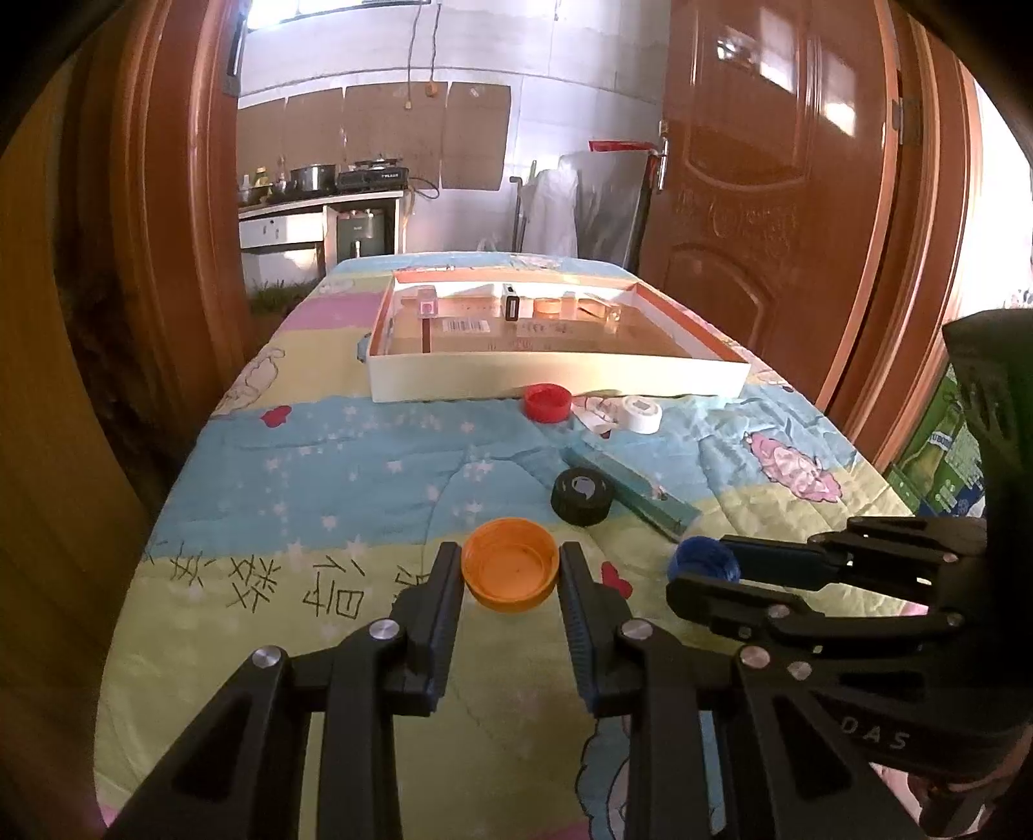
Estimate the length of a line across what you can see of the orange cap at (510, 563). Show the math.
Physical size: about 3.0 cm
Endpoints: (510, 517), (510, 613)
Size in the image = 613 - 517 = 96 px
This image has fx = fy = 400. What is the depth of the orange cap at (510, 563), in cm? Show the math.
Depth = focal length * physical size / size in the image = 400 * 3.0 / 96 = 12.5 cm
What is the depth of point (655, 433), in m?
0.248
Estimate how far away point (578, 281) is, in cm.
44.1
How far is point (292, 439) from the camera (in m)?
0.208
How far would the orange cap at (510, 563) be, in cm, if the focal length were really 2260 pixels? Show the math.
Depth = focal length * physical size / size in the image = 2260 * 3.0 / 96 = 70.6 cm
